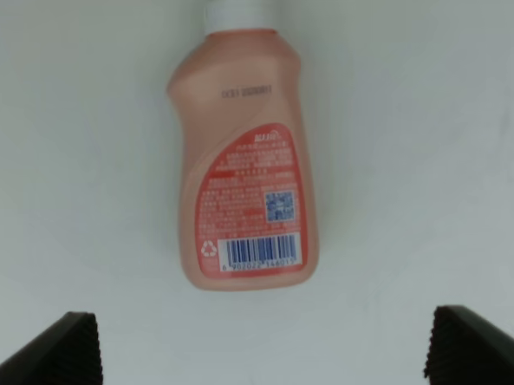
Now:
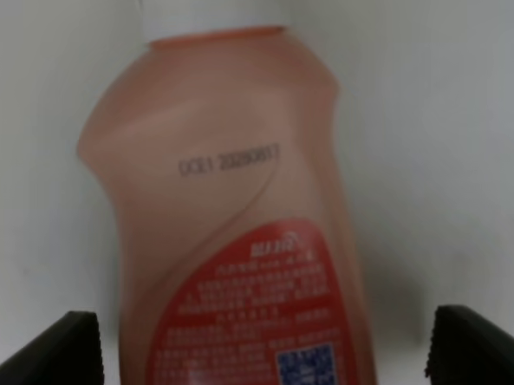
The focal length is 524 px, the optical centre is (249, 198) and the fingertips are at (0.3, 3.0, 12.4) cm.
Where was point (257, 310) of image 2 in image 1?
[256, 170]
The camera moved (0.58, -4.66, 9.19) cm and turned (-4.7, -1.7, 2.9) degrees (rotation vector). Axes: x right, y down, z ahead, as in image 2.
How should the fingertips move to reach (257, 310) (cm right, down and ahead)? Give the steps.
Match in image 1: (256, 170)
Lens distortion: small
With the camera's turn undone = (256, 170) rotated by (4.7, 1.7, -2.9) degrees = (269, 126)
Parallax in y = 126 - 310 = -184 px
Pixels from centre = 126 - 198 = -72 px
Depth = (focal length * move down - pixels from centre * move ahead) / parallax = (524 * (-4.66) - (-72) * 9.19) / (-184) = (-2441.84 - (-661.68)) / (-184) = -1780.16 / (-184) = 9.7 cm
Right of the camera = (x - centre x) * depth / focal length = (257 - 249) * 9.7 / 524 = 0.1 cm
Down from the camera = (y - centre y) * depth / focal length = (310 - 198) * 9.7 / 524 = 2.1 cm
Offset = (right, down, depth) - fingertips = (0.1, 2.1, 9.7) - (0.3, 3.0, 12.4) = (-0.2, -0.9, -2.7) cm
Between the fingers? no
